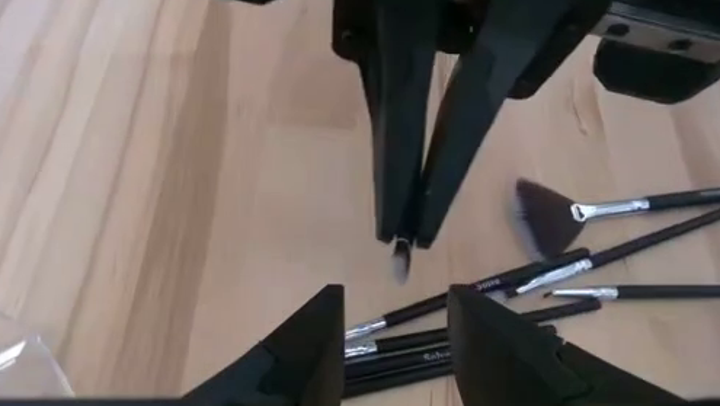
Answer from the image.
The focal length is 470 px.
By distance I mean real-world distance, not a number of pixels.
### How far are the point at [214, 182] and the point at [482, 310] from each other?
17.6 cm

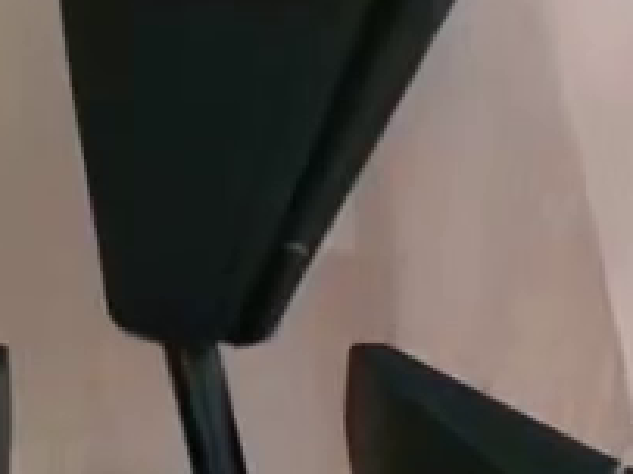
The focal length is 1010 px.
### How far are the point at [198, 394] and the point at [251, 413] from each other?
4.2 cm

